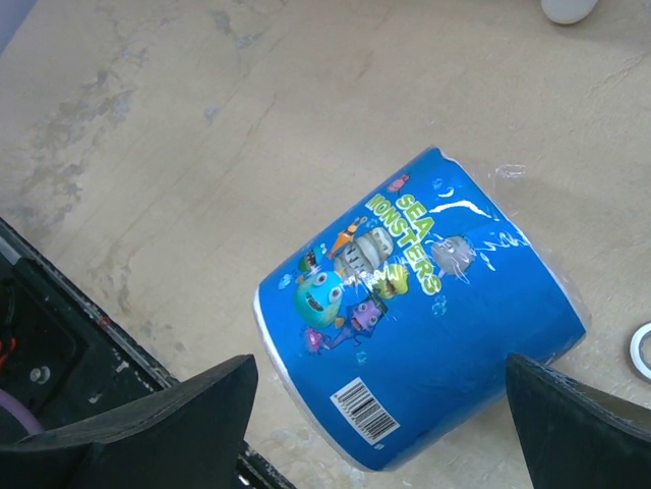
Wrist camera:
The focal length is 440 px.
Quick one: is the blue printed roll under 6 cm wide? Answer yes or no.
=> No
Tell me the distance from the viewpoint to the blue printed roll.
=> 15.6 cm.
